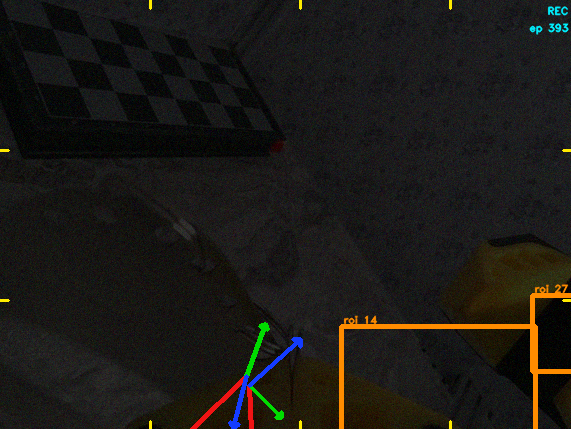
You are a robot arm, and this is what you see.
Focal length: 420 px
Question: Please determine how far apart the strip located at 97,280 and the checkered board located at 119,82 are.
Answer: Best guess: 9.0 in.

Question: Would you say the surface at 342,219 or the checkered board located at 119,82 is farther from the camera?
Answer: The surface at 342,219 is the farther one.

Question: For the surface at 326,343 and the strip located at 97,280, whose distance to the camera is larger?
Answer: Probably the surface at 326,343.

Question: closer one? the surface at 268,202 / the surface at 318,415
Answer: Going with the surface at 318,415.

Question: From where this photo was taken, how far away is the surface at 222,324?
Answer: The depth is 16.7 in.

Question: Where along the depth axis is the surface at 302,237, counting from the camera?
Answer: The camera is 23.7 in from the surface at 302,237.

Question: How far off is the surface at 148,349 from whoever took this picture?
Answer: Depth: 14.3 in.

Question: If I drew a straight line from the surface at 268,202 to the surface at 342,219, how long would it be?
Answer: 9.2 in or so.

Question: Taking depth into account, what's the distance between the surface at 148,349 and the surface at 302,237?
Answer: It comes to 11.5 in.

